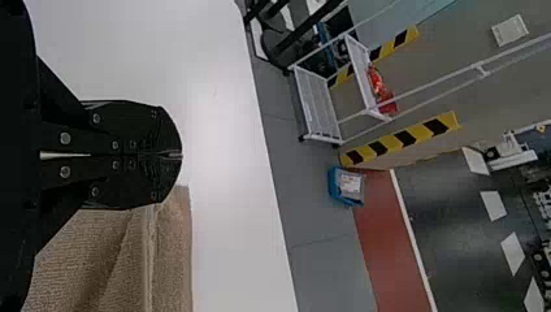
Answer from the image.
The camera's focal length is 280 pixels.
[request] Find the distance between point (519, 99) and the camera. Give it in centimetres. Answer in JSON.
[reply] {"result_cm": 140.7}
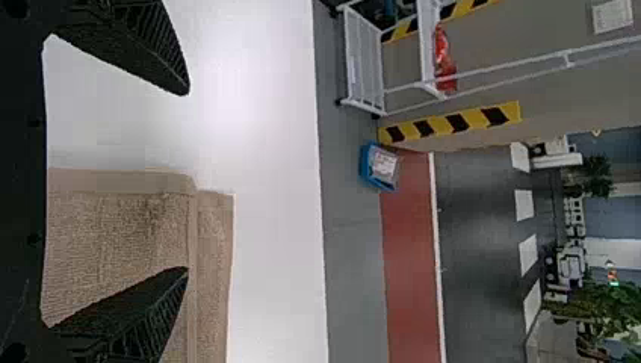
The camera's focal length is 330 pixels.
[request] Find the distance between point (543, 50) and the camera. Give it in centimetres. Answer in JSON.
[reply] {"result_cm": 151.8}
